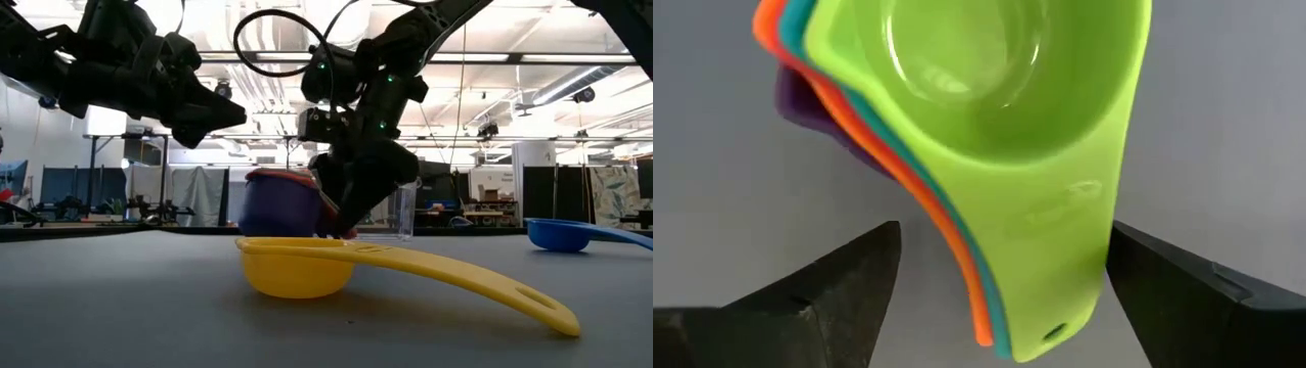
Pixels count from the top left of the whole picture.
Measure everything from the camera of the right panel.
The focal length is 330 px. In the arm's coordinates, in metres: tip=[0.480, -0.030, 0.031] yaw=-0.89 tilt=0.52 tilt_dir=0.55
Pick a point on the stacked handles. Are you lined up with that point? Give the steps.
Stacked handles: pixel (1062, 235)
Spot straight below the gripper: (1009, 242)
Gap right in the picture ≈ 0.008 m
Gap up in the picture ≈ 0.002 m
Picture right, in the arm's axes = (cos(yaw), sin(yaw)) = (cos(-0.89), sin(-0.89)) = (0.629, -0.777)
Picture up, in the arm's axes = (-sin(yaw), cos(yaw)) = (0.777, 0.629)
Move = gap right × picture right + gap up × picture up = 0.008 × (0.629, -0.777) + 0.002 × (0.777, 0.629) = (0.007, -0.005) m
New position = tip + move = (0.480, -0.030) + (0.007, -0.005) = (0.487, -0.035) m
Distance to move = √(0.007² + (-0.005)²) = 0.009 m
Lined up (within 0.02 m)? 0.009 < 0.02, so yes
